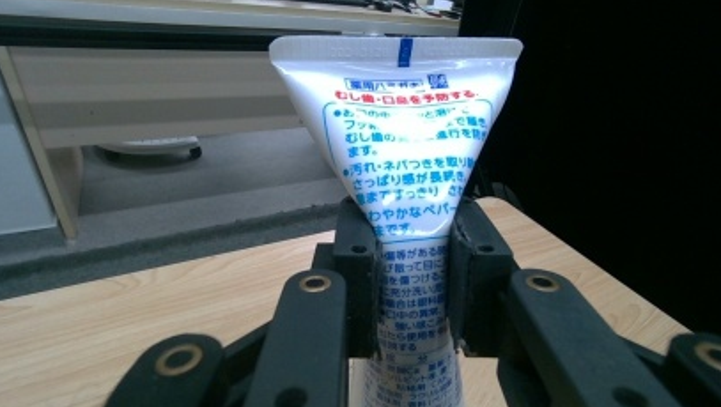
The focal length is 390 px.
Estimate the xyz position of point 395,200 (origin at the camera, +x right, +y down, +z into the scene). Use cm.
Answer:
(0.8, -0.1, 9.1)

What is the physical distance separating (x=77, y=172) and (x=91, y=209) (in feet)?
0.711

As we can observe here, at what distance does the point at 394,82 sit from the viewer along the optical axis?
0.097 m

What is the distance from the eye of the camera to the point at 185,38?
1042 millimetres

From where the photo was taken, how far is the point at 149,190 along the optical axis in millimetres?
1579

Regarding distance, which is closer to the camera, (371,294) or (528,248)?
(371,294)

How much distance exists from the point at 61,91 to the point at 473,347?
137.2cm

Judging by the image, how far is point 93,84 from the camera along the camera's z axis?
3.636 ft

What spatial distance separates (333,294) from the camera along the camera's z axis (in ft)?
0.224

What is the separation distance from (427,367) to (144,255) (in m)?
1.369

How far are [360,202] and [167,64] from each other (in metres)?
1.292

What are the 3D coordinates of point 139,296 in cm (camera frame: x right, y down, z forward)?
(-20.6, 8.7, 35.9)

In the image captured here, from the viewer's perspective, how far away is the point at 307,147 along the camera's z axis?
2113 millimetres

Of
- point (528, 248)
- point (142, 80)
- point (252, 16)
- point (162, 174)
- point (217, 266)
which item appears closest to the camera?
point (217, 266)

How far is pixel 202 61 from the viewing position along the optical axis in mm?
1200

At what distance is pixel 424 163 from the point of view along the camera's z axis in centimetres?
9.2

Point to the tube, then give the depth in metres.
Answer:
(406,156), 0.092 metres

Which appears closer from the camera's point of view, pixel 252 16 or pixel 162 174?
pixel 252 16
